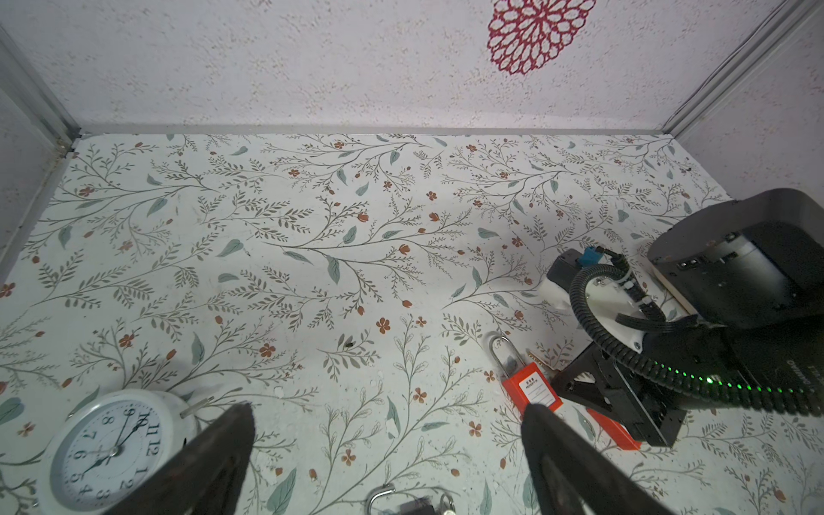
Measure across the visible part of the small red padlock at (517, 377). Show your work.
Actual span: about 4.3 cm
Edges: (504, 387), (537, 364)
Span in the image = sqrt((537 - 504)^2 + (387 - 364)^2) = 40 px
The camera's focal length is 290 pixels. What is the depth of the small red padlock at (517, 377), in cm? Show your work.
Distance from the camera = focal length * actual span / span in the image = 290 * 4.3 / 40 = 31.2 cm
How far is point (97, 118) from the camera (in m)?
0.45
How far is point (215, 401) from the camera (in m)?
0.28
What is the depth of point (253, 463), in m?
0.26
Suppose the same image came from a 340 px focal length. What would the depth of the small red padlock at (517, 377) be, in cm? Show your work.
Distance from the camera = focal length * actual span / span in the image = 340 * 4.3 / 40 = 36.5 cm
